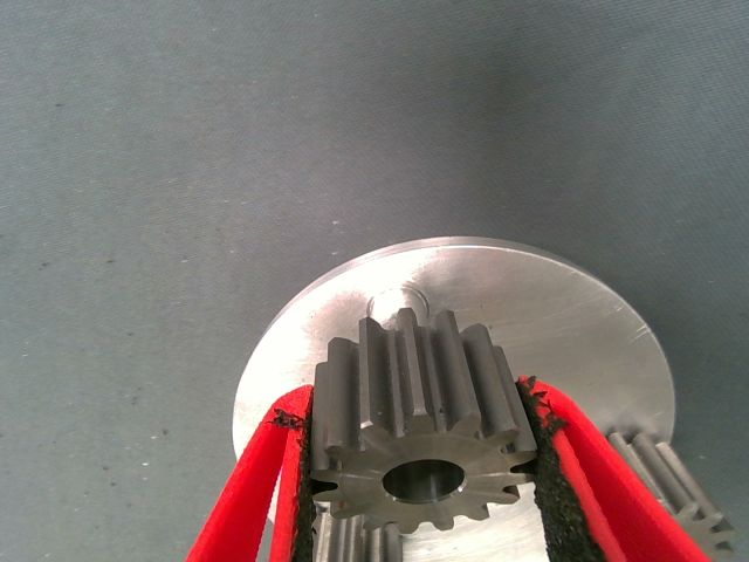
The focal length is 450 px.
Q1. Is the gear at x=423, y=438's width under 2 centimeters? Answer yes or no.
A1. no

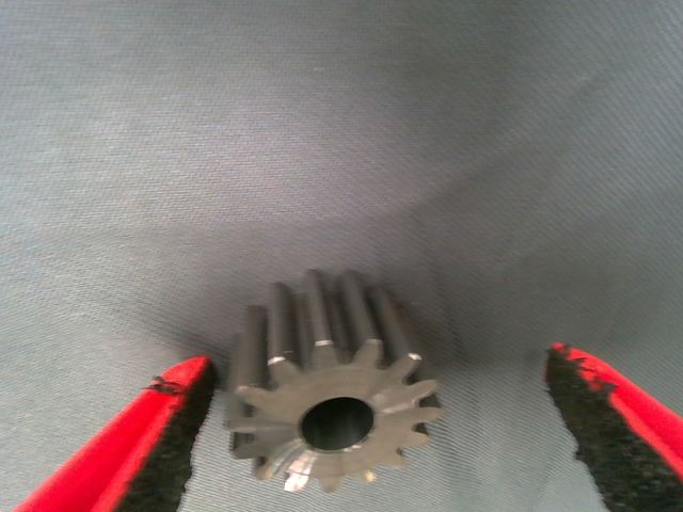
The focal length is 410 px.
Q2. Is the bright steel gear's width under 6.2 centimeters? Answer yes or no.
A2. yes

